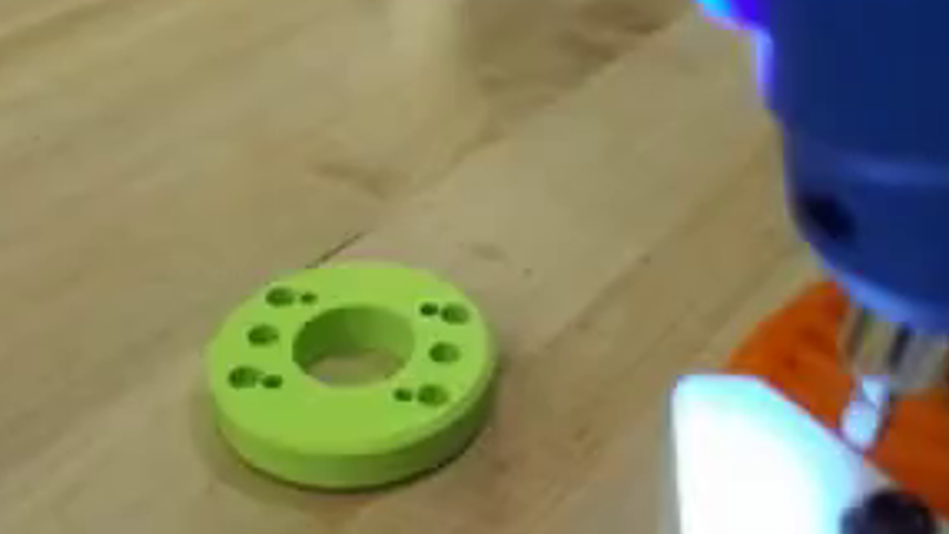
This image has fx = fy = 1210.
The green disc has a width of 8.6 cm.
